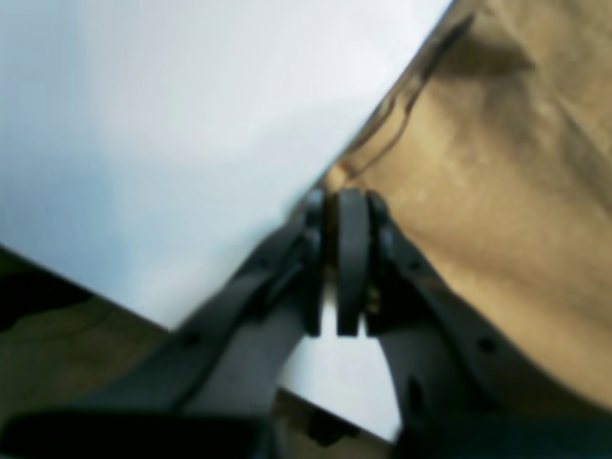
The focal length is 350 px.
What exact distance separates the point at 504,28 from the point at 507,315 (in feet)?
0.381

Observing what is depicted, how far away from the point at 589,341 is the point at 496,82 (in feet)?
0.388

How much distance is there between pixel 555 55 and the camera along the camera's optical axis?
133 millimetres

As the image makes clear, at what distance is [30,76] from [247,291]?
0.435ft

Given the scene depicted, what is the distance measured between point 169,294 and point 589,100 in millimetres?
193

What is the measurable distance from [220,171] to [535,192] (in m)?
0.128

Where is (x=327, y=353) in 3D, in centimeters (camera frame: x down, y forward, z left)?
(5.3, 14.8, -1.0)

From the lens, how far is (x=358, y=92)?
137mm

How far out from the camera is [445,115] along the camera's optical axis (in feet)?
0.444

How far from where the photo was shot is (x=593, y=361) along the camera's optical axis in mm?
139

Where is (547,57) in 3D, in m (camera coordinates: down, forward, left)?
(-0.071, 0.133, -0.099)

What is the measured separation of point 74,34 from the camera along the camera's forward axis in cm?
13.9

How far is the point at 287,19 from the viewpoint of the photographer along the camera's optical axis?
5.32 inches

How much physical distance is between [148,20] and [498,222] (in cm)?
15.8

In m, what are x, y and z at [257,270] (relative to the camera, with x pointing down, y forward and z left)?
(0.010, 0.085, 0.011)

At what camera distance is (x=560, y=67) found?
133 mm

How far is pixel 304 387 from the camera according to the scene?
5.91 inches

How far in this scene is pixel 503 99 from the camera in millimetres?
133
